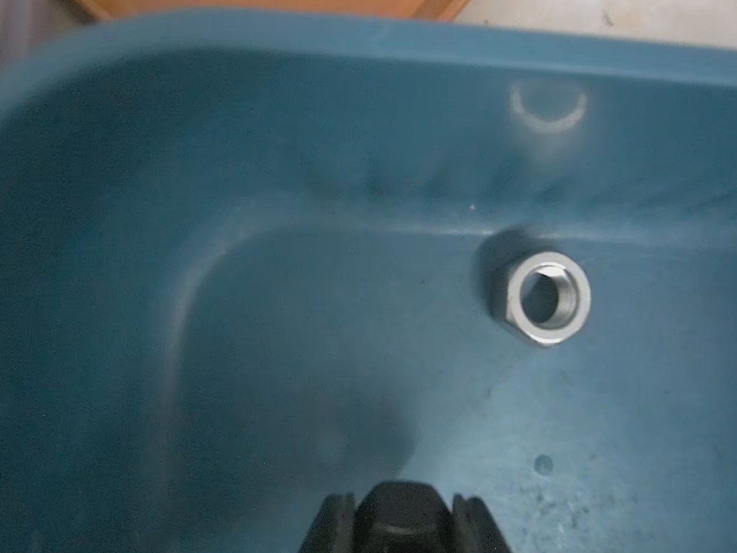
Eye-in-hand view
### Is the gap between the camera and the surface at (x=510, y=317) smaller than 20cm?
Yes.

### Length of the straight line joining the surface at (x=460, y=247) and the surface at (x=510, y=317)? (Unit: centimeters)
Approximately 2.3cm.

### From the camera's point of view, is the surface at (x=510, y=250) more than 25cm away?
No.

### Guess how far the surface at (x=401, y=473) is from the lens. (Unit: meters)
Approximately 0.116m.

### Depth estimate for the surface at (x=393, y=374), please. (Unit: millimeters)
Approximately 116mm.

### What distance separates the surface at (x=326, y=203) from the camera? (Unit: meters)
Approximately 0.113m.

